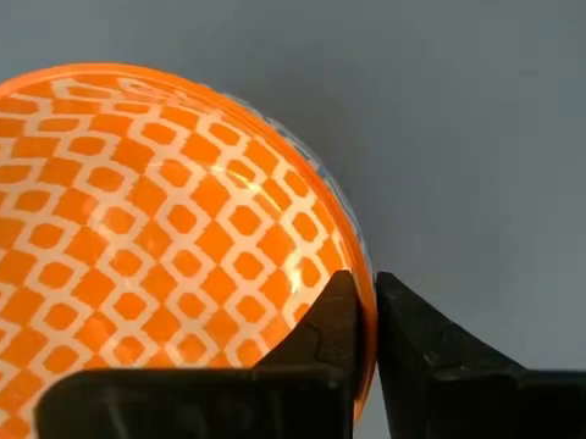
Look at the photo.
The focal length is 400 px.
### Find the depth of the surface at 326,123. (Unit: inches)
Around 6.1 in.

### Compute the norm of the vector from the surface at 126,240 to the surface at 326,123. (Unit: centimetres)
roughly 8.5 cm

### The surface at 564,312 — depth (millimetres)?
The surface at 564,312 sits about 160 mm away.

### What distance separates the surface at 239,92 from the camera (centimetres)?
The surface at 239,92 sits about 15.6 cm away.

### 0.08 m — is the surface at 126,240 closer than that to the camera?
no

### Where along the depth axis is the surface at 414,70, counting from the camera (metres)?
That's 0.143 m.

